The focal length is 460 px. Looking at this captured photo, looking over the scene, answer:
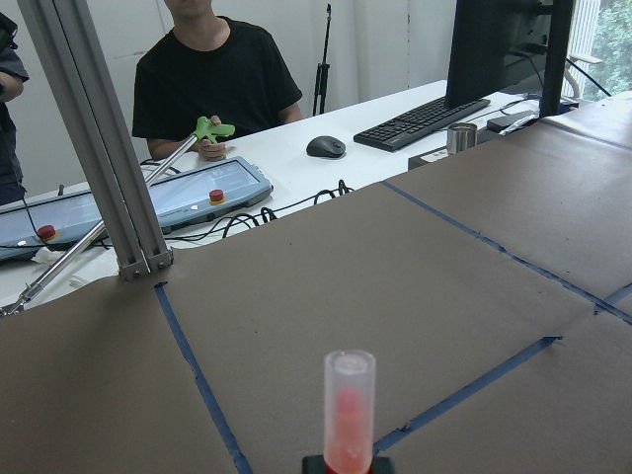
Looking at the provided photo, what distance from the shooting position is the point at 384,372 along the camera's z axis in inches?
17.45

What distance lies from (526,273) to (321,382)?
0.934ft

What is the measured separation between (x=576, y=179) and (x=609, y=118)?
31.3 cm

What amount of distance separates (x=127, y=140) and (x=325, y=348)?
0.33 metres

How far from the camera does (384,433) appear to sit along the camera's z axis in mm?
389

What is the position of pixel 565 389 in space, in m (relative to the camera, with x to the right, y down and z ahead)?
(0.220, 0.133, 0.406)

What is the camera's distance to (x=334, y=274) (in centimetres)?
58.5

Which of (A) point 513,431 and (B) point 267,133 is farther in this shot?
(B) point 267,133

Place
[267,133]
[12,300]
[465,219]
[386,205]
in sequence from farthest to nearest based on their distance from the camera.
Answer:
1. [267,133]
2. [12,300]
3. [386,205]
4. [465,219]

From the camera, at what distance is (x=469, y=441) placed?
0.37m

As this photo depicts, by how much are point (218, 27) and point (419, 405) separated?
1266 millimetres

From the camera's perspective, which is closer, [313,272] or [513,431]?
[513,431]

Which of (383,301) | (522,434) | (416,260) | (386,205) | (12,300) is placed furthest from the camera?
(12,300)

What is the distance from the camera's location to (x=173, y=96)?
137.3cm

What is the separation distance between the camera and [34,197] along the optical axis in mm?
1073

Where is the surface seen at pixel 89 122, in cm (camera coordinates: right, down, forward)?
(-25.2, -13.0, 50.9)

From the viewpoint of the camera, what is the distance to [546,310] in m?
0.49

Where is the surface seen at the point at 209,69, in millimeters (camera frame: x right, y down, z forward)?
(-317, -506, 1366)

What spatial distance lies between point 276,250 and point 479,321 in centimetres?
28.8

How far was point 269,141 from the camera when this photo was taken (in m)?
1.31

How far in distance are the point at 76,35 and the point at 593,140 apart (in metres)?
0.85

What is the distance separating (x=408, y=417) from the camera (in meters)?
0.40

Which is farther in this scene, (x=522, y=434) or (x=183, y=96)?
(x=183, y=96)
